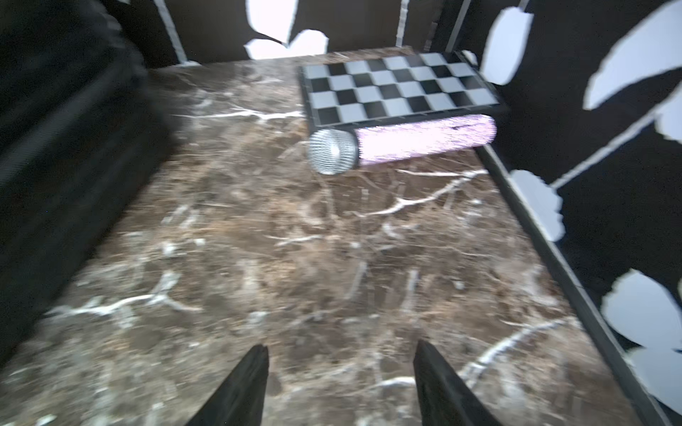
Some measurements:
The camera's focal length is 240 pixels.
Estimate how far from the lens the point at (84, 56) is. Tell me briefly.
The distance between the lens and the point at (84, 56) is 20.1 cm.
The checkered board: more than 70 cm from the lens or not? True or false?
false
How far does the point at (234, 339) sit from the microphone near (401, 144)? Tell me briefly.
As the crow flies, the microphone near (401, 144) to the point at (234, 339) is 26.0 cm.
